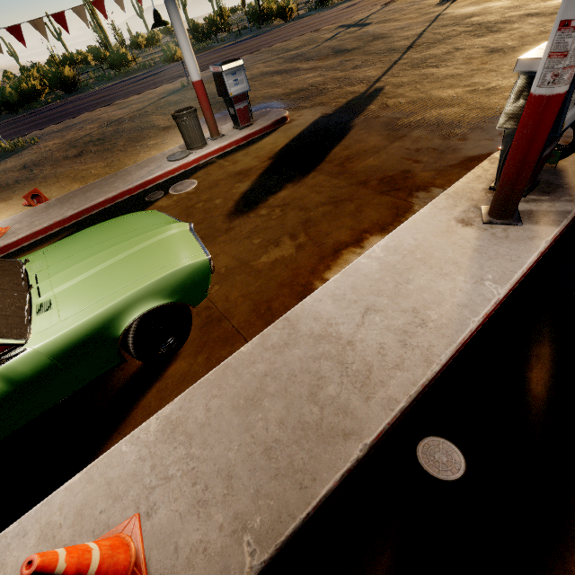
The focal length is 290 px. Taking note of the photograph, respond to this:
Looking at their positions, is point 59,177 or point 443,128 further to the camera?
point 59,177

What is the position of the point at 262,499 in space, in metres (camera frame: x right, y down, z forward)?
(-0.18, 1.51, 2.05)

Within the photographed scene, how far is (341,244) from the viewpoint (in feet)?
13.7

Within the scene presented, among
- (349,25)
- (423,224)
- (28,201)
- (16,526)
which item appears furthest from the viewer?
(349,25)

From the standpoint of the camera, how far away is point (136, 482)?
227 centimetres

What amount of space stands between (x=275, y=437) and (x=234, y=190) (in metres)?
5.06

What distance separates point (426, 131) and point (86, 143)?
37.4 feet

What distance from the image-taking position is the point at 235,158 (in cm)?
735

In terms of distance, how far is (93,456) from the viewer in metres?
2.68

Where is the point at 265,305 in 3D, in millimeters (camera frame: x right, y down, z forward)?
(-277, 221, 3623)

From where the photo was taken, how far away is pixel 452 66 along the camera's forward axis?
942cm

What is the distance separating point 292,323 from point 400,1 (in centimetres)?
3108

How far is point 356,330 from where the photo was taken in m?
2.88

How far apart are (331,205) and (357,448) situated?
3.86 meters

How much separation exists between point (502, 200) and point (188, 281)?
148 inches

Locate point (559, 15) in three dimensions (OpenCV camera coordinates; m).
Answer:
(2.23, -2.23, 2.36)

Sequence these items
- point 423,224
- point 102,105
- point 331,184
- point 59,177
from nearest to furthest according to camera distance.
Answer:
point 423,224, point 331,184, point 59,177, point 102,105

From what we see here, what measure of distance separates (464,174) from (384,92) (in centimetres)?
573

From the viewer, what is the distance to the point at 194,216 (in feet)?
18.3

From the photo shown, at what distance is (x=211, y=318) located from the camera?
3633mm

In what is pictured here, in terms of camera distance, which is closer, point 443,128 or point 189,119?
point 443,128

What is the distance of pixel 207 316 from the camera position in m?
3.67
